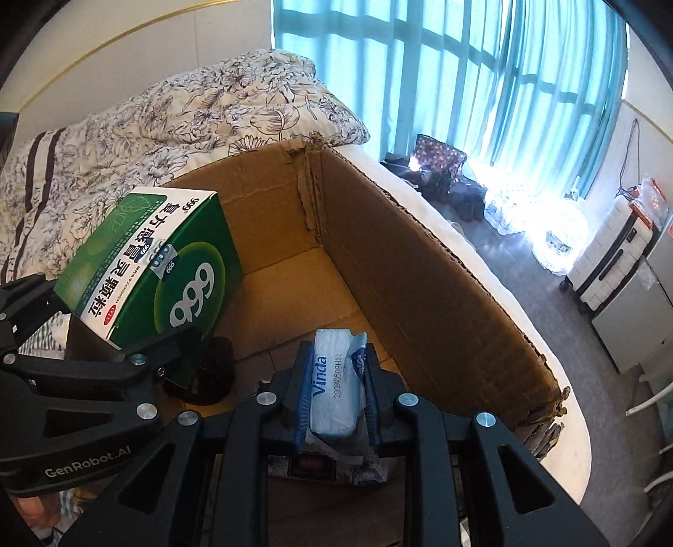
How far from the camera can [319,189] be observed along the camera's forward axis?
0.797ft

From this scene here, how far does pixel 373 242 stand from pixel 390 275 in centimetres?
2.7

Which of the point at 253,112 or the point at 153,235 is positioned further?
the point at 253,112

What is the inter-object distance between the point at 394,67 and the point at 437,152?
26.36 inches

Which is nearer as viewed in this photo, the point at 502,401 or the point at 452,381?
the point at 502,401

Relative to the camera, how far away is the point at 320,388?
10.1 centimetres

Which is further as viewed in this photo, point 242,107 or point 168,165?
point 242,107

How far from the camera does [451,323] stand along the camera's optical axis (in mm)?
132

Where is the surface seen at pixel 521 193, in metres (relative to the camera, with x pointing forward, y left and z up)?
(1.232, -1.144, 0.549)

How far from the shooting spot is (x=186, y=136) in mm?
425

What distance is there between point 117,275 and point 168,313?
3.2 centimetres

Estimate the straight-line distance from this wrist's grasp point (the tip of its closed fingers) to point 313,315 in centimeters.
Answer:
14.2

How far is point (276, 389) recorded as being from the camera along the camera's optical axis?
8.3 centimetres

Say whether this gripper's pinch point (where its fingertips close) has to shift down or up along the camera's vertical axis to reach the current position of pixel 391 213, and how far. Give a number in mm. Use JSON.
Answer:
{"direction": "up", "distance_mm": 78}

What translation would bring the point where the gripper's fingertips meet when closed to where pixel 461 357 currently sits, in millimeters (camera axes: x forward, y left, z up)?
(1, -69, -5)

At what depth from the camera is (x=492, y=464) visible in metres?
0.044

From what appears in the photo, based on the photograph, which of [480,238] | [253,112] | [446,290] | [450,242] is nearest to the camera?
[446,290]

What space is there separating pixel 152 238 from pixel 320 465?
186mm

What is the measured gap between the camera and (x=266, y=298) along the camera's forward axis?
11.15 inches

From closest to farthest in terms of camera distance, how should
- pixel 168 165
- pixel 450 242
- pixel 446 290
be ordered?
pixel 446 290
pixel 450 242
pixel 168 165

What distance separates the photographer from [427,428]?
61mm

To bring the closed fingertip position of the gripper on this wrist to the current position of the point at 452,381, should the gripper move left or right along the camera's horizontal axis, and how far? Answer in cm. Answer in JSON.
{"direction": "right", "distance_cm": 7.2}

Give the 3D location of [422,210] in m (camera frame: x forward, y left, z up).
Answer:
(0.389, -0.137, 0.116)

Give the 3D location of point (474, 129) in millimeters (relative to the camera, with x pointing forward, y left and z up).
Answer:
(1523, -1053, 1167)

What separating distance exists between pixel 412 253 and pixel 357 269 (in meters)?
0.095

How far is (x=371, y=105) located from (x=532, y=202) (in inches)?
43.76

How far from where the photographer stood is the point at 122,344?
0.076m
